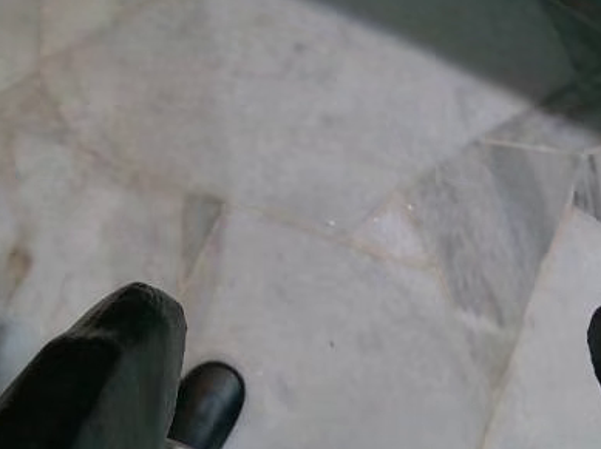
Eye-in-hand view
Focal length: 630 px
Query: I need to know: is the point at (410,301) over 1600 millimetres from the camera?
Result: nope
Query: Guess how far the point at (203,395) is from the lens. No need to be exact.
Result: 606 millimetres or so.
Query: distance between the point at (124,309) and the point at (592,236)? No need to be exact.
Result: Estimated: 687 millimetres.
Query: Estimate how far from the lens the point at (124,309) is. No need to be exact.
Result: That's 89 millimetres.
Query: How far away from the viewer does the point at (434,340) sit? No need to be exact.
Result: Maybe 656 millimetres.
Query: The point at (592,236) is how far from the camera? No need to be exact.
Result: It's 680 millimetres away.
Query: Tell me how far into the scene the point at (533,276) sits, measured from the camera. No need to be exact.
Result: About 670 millimetres from the camera.
